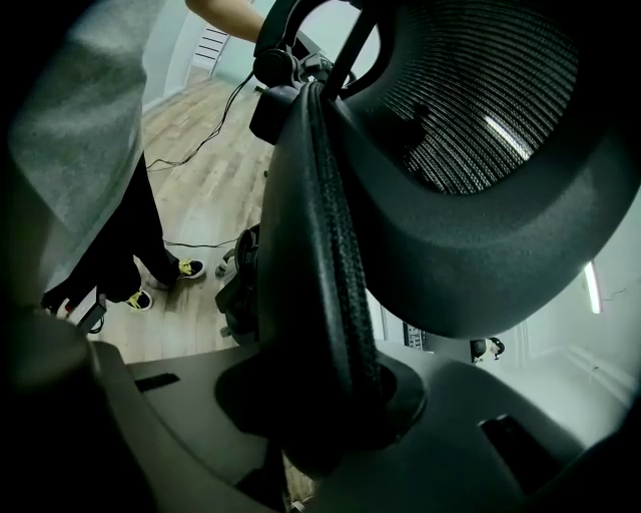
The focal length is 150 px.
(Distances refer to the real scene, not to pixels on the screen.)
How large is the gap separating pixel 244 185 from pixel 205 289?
0.899m

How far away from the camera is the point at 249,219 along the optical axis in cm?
110.2

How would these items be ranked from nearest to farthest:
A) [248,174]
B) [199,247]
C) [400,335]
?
[400,335] < [199,247] < [248,174]

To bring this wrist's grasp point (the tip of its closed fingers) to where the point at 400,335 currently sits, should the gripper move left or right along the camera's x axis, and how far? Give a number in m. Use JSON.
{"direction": "right", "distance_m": 0.296}

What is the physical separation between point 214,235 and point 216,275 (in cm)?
26.7

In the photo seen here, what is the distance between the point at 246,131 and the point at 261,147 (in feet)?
1.000

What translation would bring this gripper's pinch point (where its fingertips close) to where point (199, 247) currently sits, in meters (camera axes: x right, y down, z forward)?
(-0.760, -0.102, 0.692)

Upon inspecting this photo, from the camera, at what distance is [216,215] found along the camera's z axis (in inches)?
36.58

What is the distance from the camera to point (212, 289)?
78.4cm

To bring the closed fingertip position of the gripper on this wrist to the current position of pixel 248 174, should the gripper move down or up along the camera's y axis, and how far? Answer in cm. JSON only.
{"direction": "up", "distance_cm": 80.4}

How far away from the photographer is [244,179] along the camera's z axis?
1.178m

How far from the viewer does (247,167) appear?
4.068ft

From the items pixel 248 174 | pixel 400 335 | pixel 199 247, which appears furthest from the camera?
pixel 248 174

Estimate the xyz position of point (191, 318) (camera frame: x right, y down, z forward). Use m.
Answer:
(-0.719, 0.344, 0.648)

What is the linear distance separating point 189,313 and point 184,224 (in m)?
0.548

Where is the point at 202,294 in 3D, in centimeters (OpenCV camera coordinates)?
(-69.3, 22.2, 73.3)

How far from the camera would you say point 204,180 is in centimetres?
92.2

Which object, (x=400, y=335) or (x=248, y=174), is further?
(x=248, y=174)

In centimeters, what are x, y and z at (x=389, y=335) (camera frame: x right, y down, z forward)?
(22.6, 26.7, 45.1)

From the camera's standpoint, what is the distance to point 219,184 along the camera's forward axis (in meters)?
1.004

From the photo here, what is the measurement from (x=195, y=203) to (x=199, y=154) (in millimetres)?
529

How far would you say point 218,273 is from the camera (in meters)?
0.828

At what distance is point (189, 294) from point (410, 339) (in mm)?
1110

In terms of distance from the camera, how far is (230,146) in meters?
1.168
